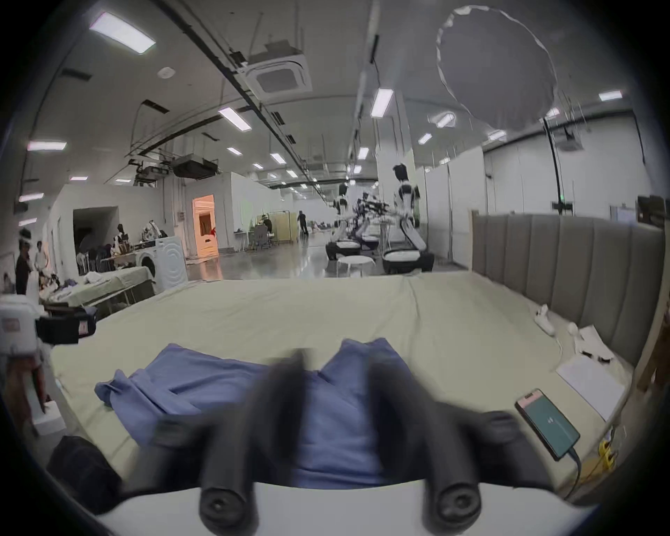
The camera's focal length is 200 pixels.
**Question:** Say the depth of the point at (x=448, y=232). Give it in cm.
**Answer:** 319.6 centimeters

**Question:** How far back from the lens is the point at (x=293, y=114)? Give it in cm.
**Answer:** 609.2 centimeters

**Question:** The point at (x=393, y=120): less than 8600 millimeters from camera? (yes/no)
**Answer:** Yes

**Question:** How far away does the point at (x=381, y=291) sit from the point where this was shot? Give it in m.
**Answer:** 0.869 meters

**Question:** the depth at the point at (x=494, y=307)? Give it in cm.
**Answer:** 55.8 centimeters

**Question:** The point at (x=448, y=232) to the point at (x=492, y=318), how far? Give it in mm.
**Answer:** 3229 millimeters

